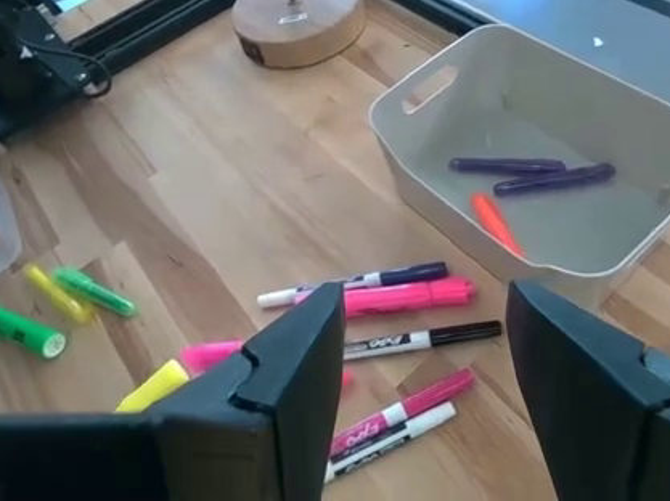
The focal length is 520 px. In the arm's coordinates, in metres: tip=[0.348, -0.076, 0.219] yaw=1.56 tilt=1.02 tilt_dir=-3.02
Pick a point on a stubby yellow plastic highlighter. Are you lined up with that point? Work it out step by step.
Stubby yellow plastic highlighter: at (74, 309)
Going straight down, the gripper lands at: (490, 490)
Gap right in the picture ~ -0.295 m
Gap up in the picture ~ 0.127 m
Picture right, in the arm's axes = (cos(yaw), sin(yaw)) = (cos(1.56), sin(1.56)) = (0.011, 1.000)
Picture up, in the arm's axes = (-sin(yaw), cos(yaw)) = (-1.000, 0.011)
Move = gap right * picture right + gap up * picture up = -0.295 * (0.011, 1.000) + 0.127 * (-1.000, 0.011) = (-0.130, -0.294) m
Goal = tip + move = (0.348, -0.076) + (-0.130, -0.294) = (0.218, -0.370) m
Distance to move = sqrt((-0.130)**2 + (-0.294)**2) = 0.321 m
Lined up (within 0.02 m)? 0.321 >= 0.02, so no
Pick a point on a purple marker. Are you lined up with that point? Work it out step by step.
Purple marker: at (588, 174)
Going straight down, the gripper lands at: (490, 490)
Gap right in the picture ~ 0.098 m
Gap up in the picture ~ 0.207 m
Picture right, in the arm's axes = (cos(yaw), sin(yaw)) = (cos(1.56), sin(1.56)) = (0.011, 1.000)
Picture up, in the arm's axes = (-sin(yaw), cos(yaw)) = (-1.000, 0.011)
Move = gap right * picture right + gap up * picture up = 0.098 * (0.011, 1.000) + 0.207 * (-1.000, 0.011) = (-0.206, 0.100) m
Goal = tip + move = (0.348, -0.076) + (-0.206, 0.100) = (0.142, 0.024) m
Distance to move = sqrt((-0.206)**2 + 0.100**2) = 0.229 m
Lined up (within 0.02 m)? 0.229 >= 0.02, so no
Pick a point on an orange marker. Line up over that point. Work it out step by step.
Orange marker: at (486, 209)
Going straight down, the gripper lands at: (490, 490)
Gap right in the picture ~ 0.019 m
Gap up in the picture ~ 0.183 m
Picture right, in the arm's axes = (cos(yaw), sin(yaw)) = (cos(1.56), sin(1.56)) = (0.011, 1.000)
Picture up, in the arm's axes = (-sin(yaw), cos(yaw)) = (-1.000, 0.011)
Move = gap right * picture right + gap up * picture up = 0.019 * (0.011, 1.000) + 0.183 * (-1.000, 0.011) = (-0.183, 0.021) m
Goal = tip + move = (0.348, -0.076) + (-0.183, 0.021) = (0.165, -0.055) m
Distance to move = sqrt((-0.183)**2 + 0.021**2) = 0.184 m
Lined up to begin with (within 0.02 m)? 0.184 >= 0.02, so no
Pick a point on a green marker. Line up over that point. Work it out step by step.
Green marker: at (42, 339)
Going straight down, the gripper lands at: (490, 490)
Gap right in the picture ~ -0.306 m
Gap up in the picture ~ 0.101 m
Picture right, in the arm's axes = (cos(yaw), sin(yaw)) = (cos(1.56), sin(1.56)) = (0.011, 1.000)
Picture up, in the arm's axes = (-sin(yaw), cos(yaw)) = (-1.000, 0.011)
Move = gap right * picture right + gap up * picture up = -0.306 * (0.011, 1.000) + 0.101 * (-1.000, 0.011) = (-0.104, -0.305) m
Goal = tip + move = (0.348, -0.076) + (-0.104, -0.305) = (0.244, -0.381) m
Distance to move = sqrt((-0.104)**2 + (-0.305)**2) = 0.322 m
Lined up to begin with (within 0.02 m)? 0.322 >= 0.02, so no
